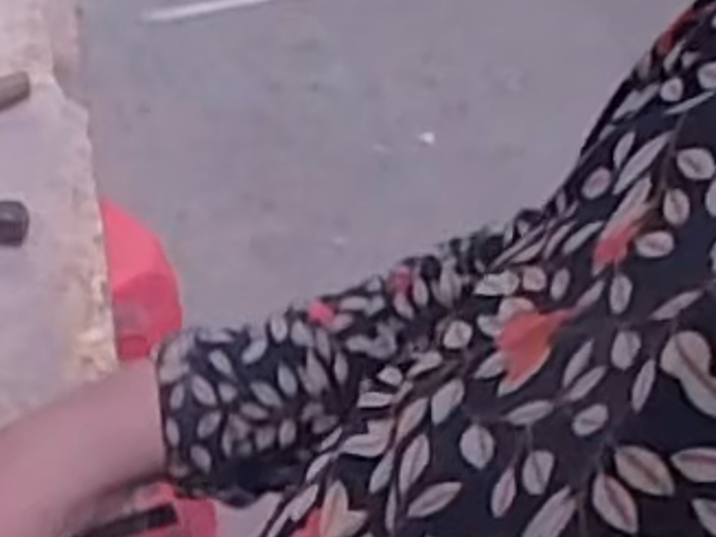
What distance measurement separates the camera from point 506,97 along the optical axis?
2.23 metres

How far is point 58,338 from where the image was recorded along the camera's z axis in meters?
0.73

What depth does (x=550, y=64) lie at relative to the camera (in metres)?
2.31

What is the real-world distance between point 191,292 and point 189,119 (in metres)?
0.45

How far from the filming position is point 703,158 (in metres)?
0.28

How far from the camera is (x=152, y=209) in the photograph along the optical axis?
1887 millimetres

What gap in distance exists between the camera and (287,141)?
83.79 inches

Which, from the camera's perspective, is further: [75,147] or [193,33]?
[193,33]

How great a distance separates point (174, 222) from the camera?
6.155 feet

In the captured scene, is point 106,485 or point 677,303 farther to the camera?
point 106,485

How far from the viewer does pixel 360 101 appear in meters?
2.22

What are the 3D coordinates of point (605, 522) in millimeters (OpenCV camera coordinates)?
(42, 43, 231)

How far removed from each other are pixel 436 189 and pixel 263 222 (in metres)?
0.28

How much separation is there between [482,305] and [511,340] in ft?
0.06

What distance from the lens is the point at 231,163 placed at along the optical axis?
2.05 m

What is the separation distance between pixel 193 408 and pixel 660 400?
284mm

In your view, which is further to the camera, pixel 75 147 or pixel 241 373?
pixel 75 147

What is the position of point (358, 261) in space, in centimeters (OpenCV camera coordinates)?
(-0.2, -1.0, 191.6)

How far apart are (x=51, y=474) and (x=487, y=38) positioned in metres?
1.95

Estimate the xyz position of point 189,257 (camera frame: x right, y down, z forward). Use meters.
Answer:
(-0.239, -0.016, 1.830)

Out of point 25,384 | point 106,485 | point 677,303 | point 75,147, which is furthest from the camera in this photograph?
point 75,147

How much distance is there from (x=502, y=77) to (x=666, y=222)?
6.683ft

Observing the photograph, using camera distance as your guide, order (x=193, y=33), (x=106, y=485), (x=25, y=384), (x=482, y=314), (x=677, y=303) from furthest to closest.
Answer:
(x=193, y=33), (x=25, y=384), (x=106, y=485), (x=482, y=314), (x=677, y=303)
